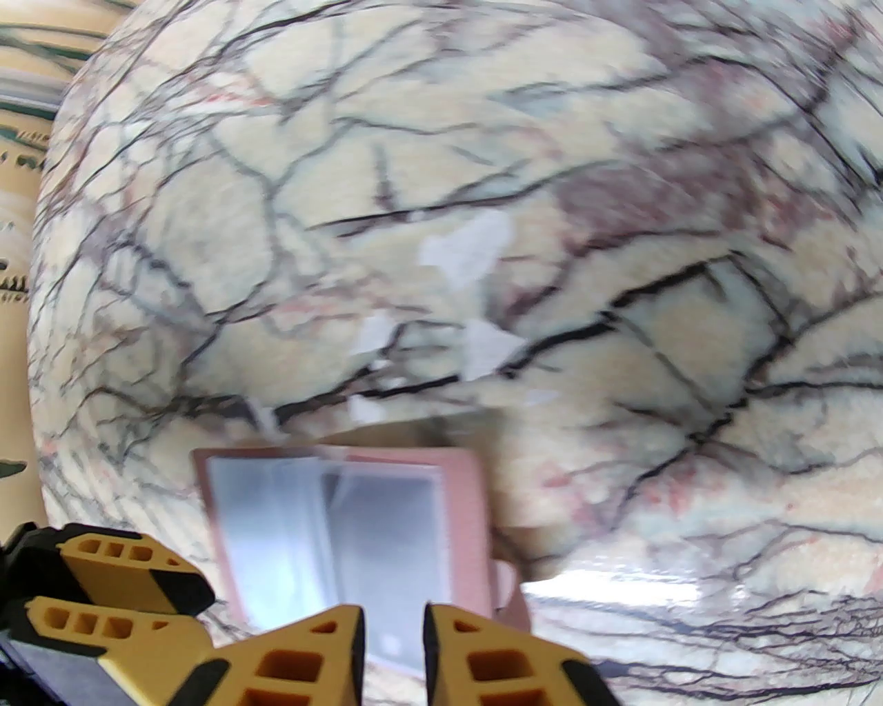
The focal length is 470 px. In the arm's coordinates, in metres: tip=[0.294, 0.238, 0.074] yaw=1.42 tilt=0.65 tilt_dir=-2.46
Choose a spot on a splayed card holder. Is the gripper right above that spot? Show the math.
Splayed card holder: at (384, 530)
Going straight down, the gripper lands at: (512, 486)
Error right in the picture ≈ -0.043 m
Error up in the picture ≈ -0.019 m
Picture right, in the arm's axes = (cos(yaw), sin(yaw)) = (cos(1.42), sin(1.42)) = (0.150, 0.989)
Picture up, in the arm's axes = (-sin(yaw), cos(yaw)) = (-0.989, 0.150)
Move = error right × picture right + error up × picture up = -0.043 × (0.150, 0.989) + (-0.019) × (-0.989, 0.150) = (0.012, -0.045) m
Goal = tip + move = (0.294, 0.238) + (0.012, -0.045) = (0.306, 0.193) m
Distance to move = √(0.012² + (-0.045)²) = 0.047 m
Lined up (within 0.02 m)? 0.047 ≥ 0.02, so no
